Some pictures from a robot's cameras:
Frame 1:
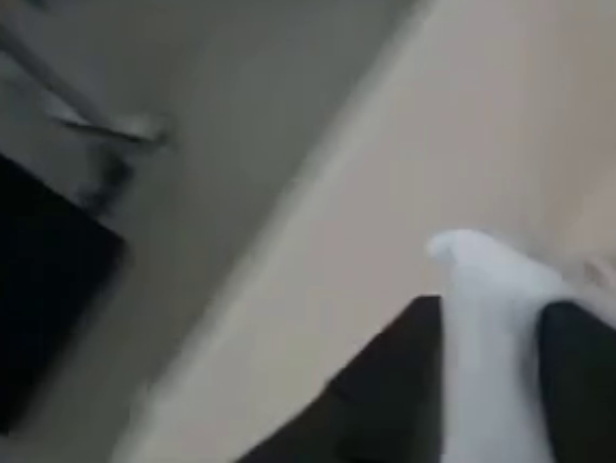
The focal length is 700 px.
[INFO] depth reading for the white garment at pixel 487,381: 0.11 meters.
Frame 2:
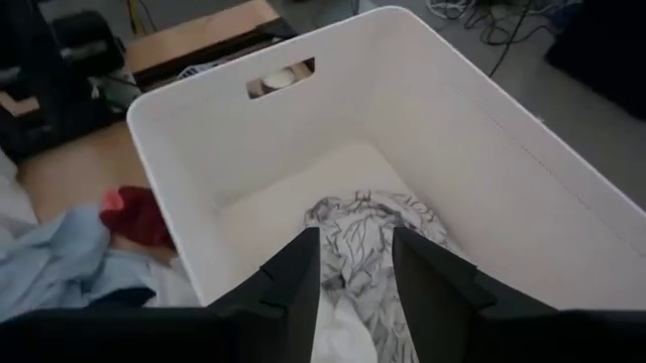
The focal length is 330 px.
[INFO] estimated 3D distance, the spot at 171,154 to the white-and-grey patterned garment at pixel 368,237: 0.22 meters.
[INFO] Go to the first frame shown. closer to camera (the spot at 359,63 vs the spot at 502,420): The spot at 502,420.
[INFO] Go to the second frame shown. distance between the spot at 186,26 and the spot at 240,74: 0.45 meters.
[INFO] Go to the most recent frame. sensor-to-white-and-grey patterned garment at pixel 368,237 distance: 0.37 meters.
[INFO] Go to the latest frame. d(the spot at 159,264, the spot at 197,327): 0.44 meters.
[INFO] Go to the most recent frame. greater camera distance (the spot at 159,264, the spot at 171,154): The spot at 159,264.
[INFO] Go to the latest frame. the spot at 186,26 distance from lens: 0.64 meters.
